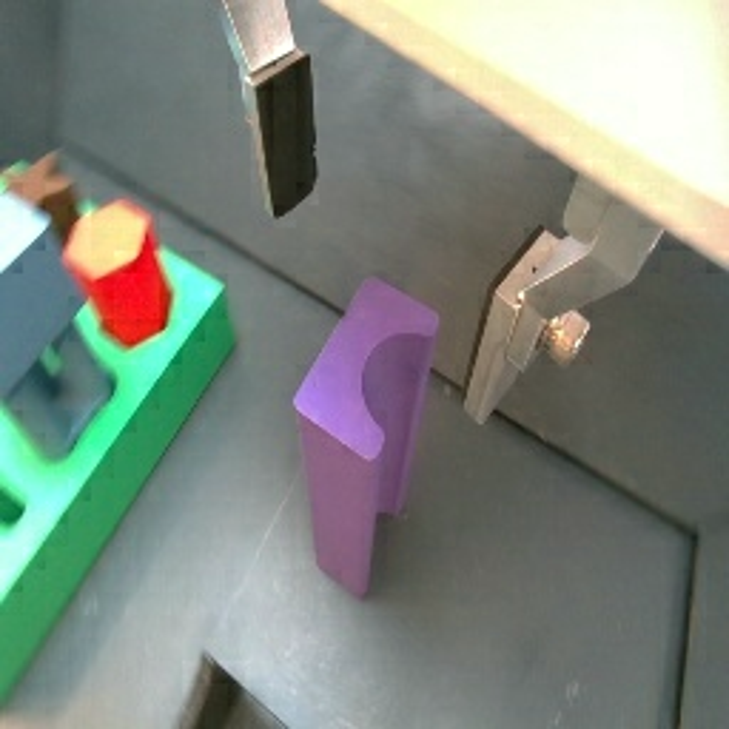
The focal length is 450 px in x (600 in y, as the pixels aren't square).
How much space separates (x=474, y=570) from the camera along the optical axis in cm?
28.8

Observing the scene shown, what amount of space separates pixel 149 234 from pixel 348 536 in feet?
0.628

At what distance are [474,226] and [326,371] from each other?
7.72 inches

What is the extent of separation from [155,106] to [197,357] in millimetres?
220

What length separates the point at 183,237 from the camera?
1.370 feet

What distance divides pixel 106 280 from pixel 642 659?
36.5 centimetres

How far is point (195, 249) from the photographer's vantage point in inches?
16.16

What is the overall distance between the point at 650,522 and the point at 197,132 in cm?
43.6

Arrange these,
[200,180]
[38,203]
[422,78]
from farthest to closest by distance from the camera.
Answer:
[200,180], [422,78], [38,203]

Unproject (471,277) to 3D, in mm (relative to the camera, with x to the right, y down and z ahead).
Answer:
(85, -48, 328)

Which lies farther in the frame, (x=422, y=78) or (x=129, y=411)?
(x=422, y=78)

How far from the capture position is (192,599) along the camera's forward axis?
277mm

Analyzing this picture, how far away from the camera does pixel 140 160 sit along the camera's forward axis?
0.434 m

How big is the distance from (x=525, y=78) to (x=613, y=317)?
0.271 meters

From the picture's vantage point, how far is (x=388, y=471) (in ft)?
0.885

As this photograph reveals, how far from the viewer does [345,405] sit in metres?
0.165

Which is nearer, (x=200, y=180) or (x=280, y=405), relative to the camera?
(x=280, y=405)

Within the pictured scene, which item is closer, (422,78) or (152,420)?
(152,420)

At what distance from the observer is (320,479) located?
0.192 meters

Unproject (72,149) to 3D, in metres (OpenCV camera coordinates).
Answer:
(-0.301, -0.172, 0.468)

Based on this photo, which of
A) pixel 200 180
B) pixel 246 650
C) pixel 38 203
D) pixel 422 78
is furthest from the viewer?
pixel 200 180

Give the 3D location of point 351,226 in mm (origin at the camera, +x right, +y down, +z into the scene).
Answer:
(-4, -84, 359)

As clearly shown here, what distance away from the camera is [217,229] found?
40.8 cm
